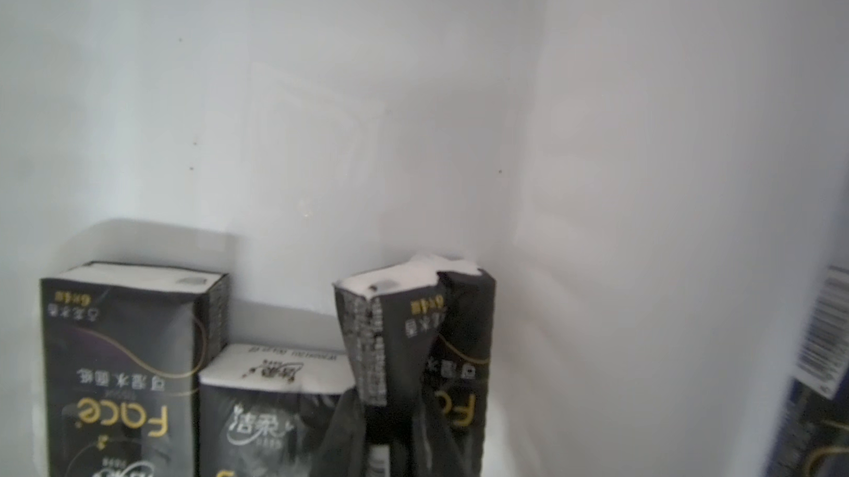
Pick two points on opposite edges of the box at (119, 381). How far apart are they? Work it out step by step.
Physical span ≈ 4.4 cm
Edge pixels: (45, 376), (197, 388)
Span in pixels = √((197 - 45)² + (388 - 376)²) = 152 px
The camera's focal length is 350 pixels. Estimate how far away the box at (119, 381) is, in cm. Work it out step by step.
Distance from the camera = focal length × physical span / span in pixels = 350 × 4.4 / 152 = 10.1 cm
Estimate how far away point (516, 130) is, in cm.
10.3
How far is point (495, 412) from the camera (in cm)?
11.9
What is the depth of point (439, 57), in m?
0.10
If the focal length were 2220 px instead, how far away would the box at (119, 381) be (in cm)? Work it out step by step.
Distance from the camera = focal length × physical span / span in pixels = 2220 × 4.4 / 152 = 64.3 cm
